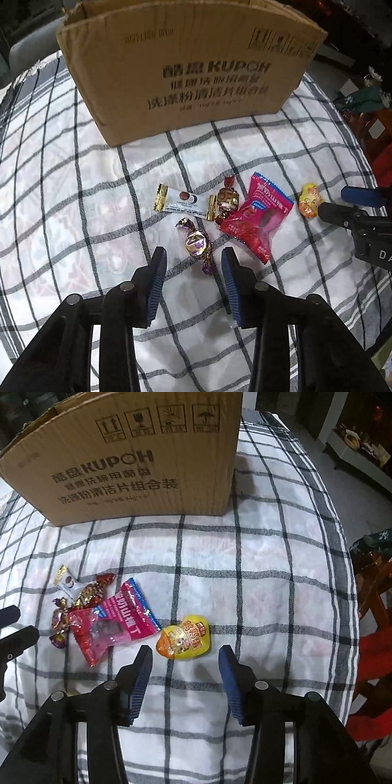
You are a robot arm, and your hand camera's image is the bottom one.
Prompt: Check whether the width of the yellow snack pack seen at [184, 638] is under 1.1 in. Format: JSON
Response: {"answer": false}

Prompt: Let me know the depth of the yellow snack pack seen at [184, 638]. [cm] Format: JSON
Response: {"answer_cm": 15.0}

